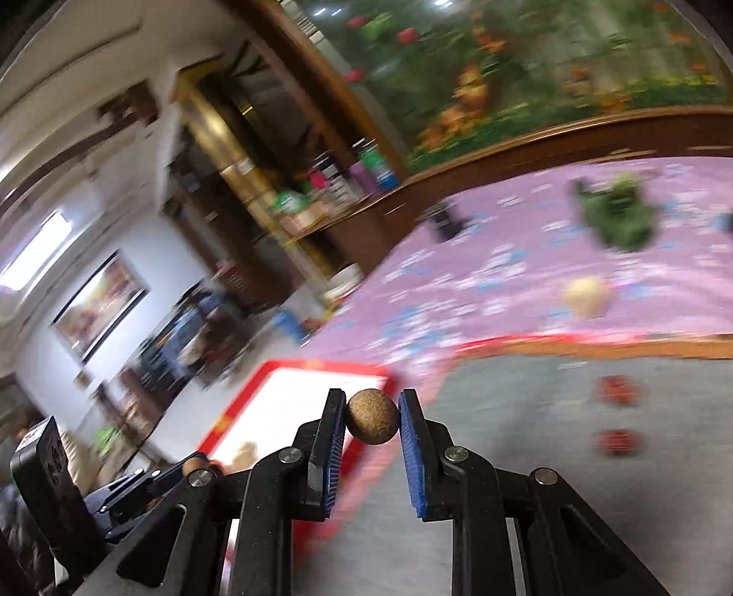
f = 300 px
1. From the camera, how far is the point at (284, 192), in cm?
Estimated at 203.0 centimetres.
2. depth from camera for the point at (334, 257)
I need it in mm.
Looks like 2420 millimetres.
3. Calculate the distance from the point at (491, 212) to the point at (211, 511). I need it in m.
Straight line: 0.605 metres.
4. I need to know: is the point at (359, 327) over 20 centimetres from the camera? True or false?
True.
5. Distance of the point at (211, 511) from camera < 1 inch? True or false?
False.
